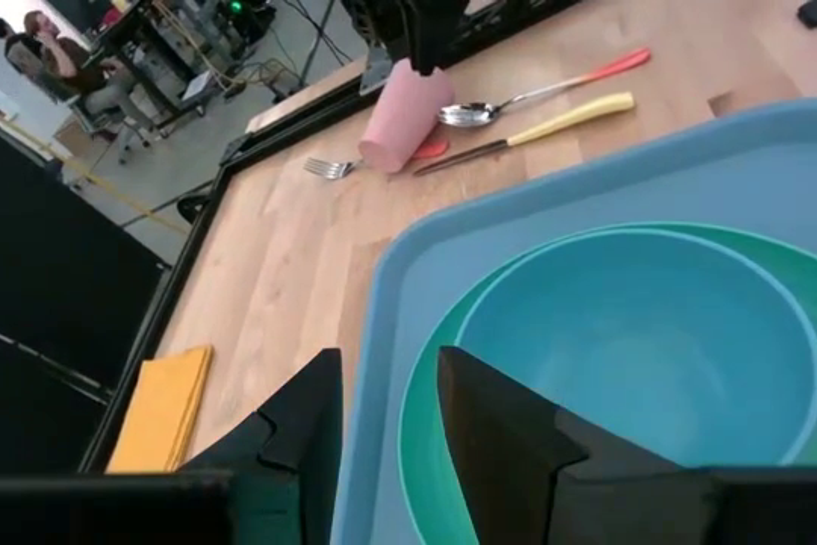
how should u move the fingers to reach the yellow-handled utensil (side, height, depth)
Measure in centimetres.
right 22.5, then up 5.3, then forward 34.6
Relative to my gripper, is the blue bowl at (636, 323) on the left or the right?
right
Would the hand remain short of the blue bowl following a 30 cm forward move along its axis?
no
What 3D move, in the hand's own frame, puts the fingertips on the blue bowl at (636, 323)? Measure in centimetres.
right 15.6, then down 6.2, then forward 15.3
